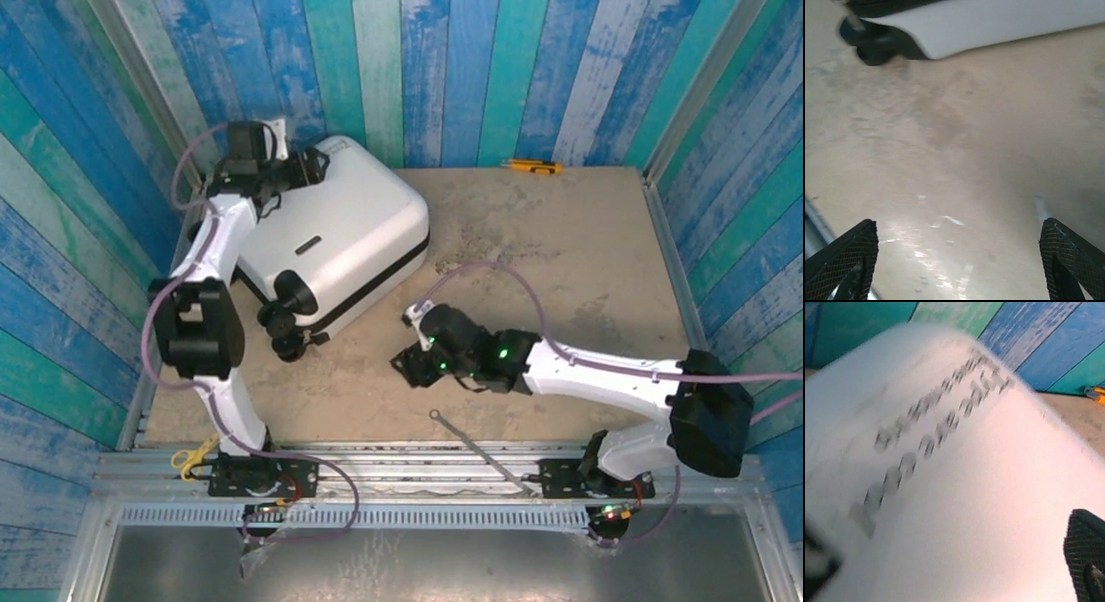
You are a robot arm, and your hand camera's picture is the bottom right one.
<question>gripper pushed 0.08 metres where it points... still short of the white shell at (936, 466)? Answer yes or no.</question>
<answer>No</answer>
